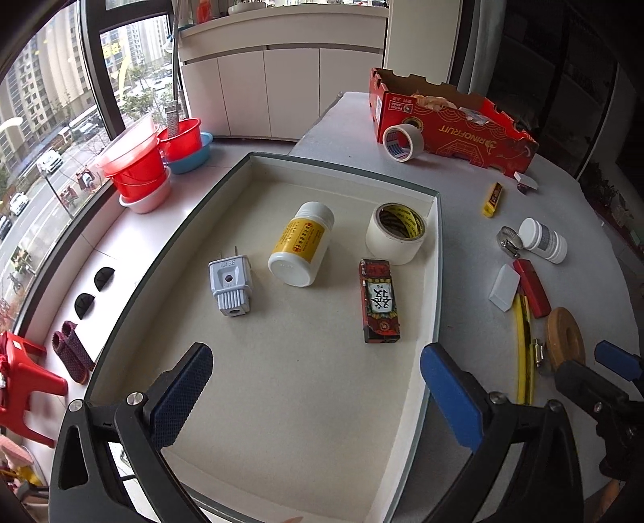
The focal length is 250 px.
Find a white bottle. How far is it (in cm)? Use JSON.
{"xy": [298, 253], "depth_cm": 16.2}
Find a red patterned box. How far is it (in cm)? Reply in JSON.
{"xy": [493, 144], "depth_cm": 28.0}
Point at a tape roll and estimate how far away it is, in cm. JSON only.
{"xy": [403, 240], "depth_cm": 17.9}
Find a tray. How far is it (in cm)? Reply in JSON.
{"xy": [305, 422], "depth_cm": 13.6}
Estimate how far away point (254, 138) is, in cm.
130.9
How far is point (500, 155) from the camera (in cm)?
29.1
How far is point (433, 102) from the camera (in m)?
0.353
